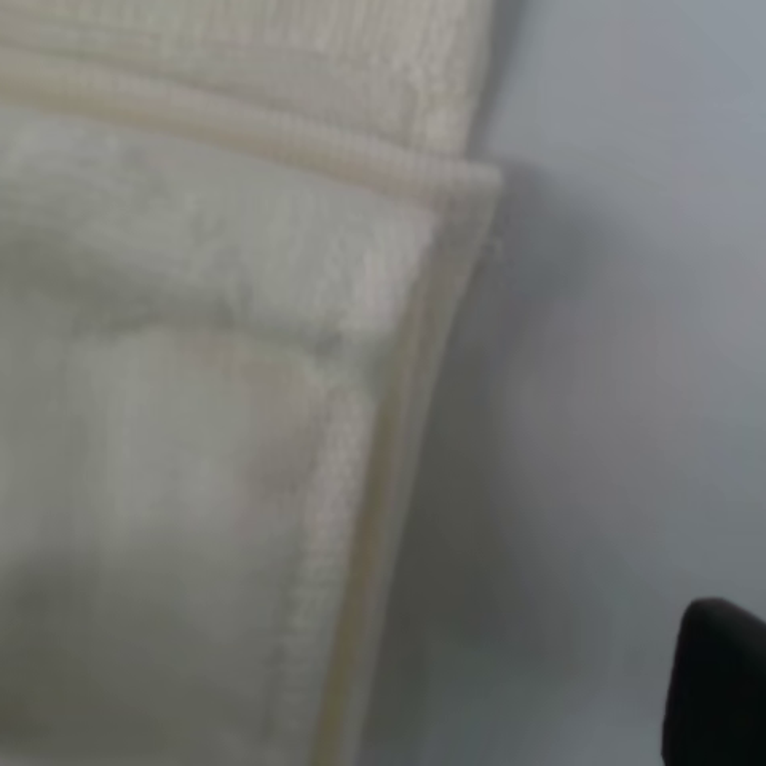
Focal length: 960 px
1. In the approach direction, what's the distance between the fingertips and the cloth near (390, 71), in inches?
0.8
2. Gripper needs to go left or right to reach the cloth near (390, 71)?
right
